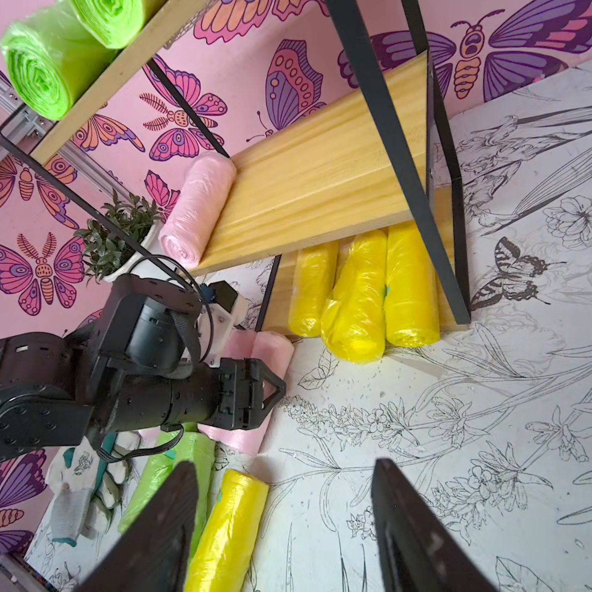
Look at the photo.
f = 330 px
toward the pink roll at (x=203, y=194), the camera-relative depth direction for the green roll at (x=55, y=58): farther
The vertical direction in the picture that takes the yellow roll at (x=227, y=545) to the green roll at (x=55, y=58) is up.
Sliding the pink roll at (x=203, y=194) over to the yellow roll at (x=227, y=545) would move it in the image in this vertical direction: down.
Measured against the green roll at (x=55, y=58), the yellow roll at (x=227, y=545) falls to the right in the image.
